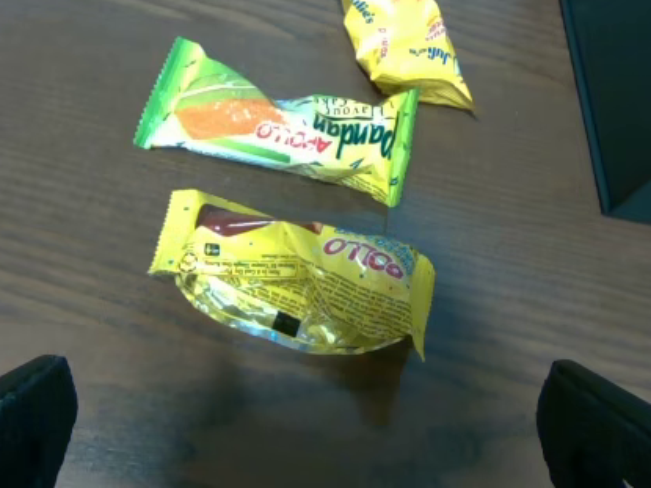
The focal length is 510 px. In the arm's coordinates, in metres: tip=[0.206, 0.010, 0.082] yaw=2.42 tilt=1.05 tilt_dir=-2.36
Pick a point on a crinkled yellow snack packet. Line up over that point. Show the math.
Crinkled yellow snack packet: pixel (322, 289)
Going straight down, the gripper lands at: (269, 457)
Offset right in the image ≈ 0.015 m
Offset up in the image ≈ 0.052 m
Image right, in the arm's axes = (cos(yaw), sin(yaw)) = (cos(2.42), sin(2.42)) = (-0.751, 0.661)
Image up, in the arm's axes = (-sin(yaw), cos(yaw)) = (-0.661, -0.751)
Move = offset right × image right + offset up × image up = 0.015 × (-0.751, 0.661) + 0.052 × (-0.661, -0.751) = (-0.046, -0.029) m
Target = tip + move = (0.206, 0.010) + (-0.046, -0.029) = (0.160, -0.019) m
Length of the move = √((-0.046)² + (-0.029)²) = 0.054 m
Lined up already (within 0.02 m)? 0.054 ≥ 0.02, so no
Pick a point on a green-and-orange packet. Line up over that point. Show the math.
Green-and-orange packet: pixel (336, 140)
Going straight down, the gripper lands at: (269, 457)
Offset right in the image ≈ 0.023 m
Offset up in the image ≈ 0.123 m
Image right, in the arm's axes = (cos(yaw), sin(yaw)) = (cos(2.42), sin(2.42)) = (-0.751, 0.661)
Image up, in the arm's axes = (-sin(yaw), cos(yaw)) = (-0.661, -0.751)
Move = offset right × image right + offset up × image up = 0.023 × (-0.751, 0.661) + 0.123 × (-0.661, -0.751) = (-0.099, -0.077) m
Target = tip + move = (0.206, 0.010) + (-0.099, -0.077) = (0.107, -0.067) m
Length of the move = √((-0.099)² + (-0.077)²) = 0.125 m
Lined up already (within 0.02 m)? 0.125 ≥ 0.02, so no
